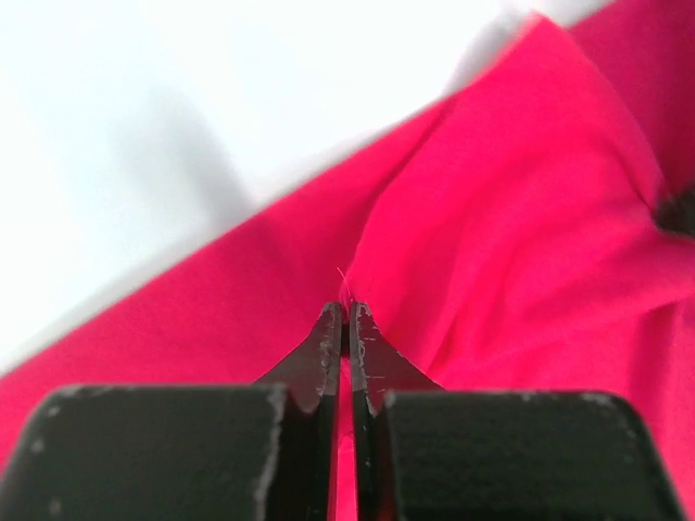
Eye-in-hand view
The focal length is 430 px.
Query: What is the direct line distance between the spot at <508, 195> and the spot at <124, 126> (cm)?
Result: Roughly 15.9 centimeters in a straight line.
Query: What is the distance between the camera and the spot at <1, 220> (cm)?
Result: Roughly 17.6 centimeters.
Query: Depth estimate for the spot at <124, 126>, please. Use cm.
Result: Roughly 17.1 centimeters from the viewpoint.
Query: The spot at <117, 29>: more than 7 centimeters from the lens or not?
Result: yes
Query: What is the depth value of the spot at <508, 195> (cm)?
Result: Its depth is about 17.1 centimeters.
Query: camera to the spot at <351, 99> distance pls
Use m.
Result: About 0.172 meters.
